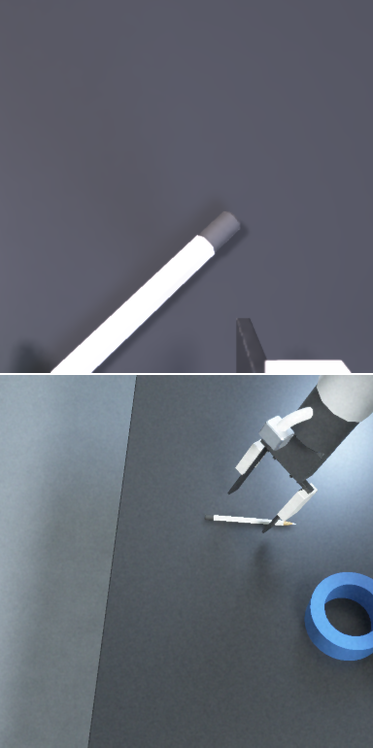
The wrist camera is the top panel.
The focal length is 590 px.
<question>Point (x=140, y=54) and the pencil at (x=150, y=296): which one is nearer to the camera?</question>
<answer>The pencil at (x=150, y=296).</answer>
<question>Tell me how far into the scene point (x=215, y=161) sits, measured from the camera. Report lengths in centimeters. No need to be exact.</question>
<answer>Around 22 cm.</answer>
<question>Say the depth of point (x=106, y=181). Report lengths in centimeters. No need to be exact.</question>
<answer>Around 21 cm.</answer>
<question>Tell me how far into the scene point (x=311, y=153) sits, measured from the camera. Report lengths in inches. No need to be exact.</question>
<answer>Around 9 in.</answer>
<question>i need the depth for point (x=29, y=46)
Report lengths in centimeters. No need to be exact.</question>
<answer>Around 22 cm.</answer>
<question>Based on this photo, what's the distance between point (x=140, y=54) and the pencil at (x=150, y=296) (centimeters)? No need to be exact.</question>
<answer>Around 9 cm.</answer>
